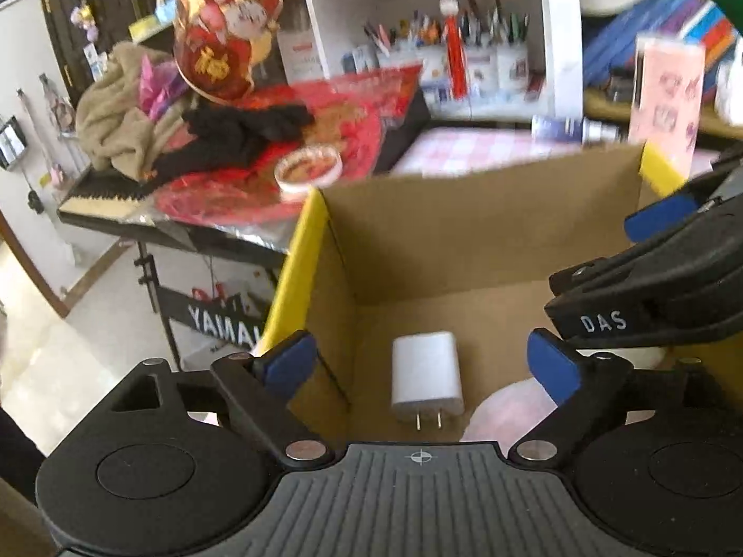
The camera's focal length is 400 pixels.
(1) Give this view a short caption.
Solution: Gripper reaching into a box
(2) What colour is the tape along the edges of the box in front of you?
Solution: The tape along the box's edges is yellow.
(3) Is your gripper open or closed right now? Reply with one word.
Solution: Open
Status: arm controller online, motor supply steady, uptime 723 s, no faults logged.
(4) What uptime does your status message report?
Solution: 723 s
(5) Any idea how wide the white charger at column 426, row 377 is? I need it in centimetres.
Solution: 4.3
